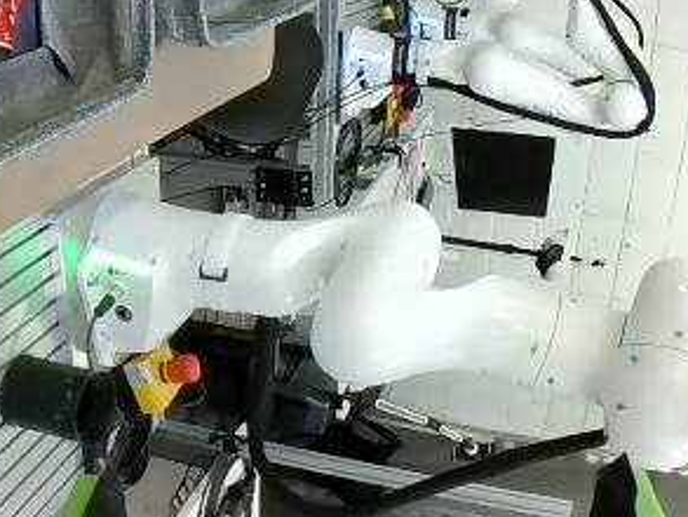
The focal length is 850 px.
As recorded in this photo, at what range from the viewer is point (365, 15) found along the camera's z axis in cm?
214.6

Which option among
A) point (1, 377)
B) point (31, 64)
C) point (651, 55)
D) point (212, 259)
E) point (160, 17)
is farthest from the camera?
point (651, 55)

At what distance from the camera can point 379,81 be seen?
2.077m

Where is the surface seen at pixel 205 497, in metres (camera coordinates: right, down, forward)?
(-0.202, 0.351, 1.209)

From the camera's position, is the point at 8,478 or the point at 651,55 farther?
the point at 651,55

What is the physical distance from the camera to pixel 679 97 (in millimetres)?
3263

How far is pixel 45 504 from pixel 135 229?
352 mm

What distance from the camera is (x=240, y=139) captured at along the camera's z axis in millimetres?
1614

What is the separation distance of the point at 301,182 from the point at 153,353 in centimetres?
115.3

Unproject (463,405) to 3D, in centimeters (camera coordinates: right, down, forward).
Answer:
(57.7, 70.1, 401.2)

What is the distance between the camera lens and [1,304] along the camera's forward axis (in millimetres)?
827

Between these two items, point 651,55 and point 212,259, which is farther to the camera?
point 651,55

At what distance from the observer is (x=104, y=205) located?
0.975 metres

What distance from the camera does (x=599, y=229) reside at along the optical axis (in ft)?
11.658

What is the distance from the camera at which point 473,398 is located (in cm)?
397.9

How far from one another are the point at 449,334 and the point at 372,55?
1314mm

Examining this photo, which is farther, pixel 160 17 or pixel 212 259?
pixel 212 259

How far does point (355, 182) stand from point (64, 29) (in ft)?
5.496

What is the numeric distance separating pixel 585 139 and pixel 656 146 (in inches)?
11.85

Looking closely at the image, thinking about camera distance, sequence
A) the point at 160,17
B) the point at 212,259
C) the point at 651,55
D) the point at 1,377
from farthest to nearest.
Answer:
the point at 651,55 > the point at 212,259 > the point at 1,377 > the point at 160,17

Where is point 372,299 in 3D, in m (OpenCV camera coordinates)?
(0.029, 0.041, 0.852)

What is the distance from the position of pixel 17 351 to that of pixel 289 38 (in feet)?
3.367

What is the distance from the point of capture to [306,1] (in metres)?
0.905
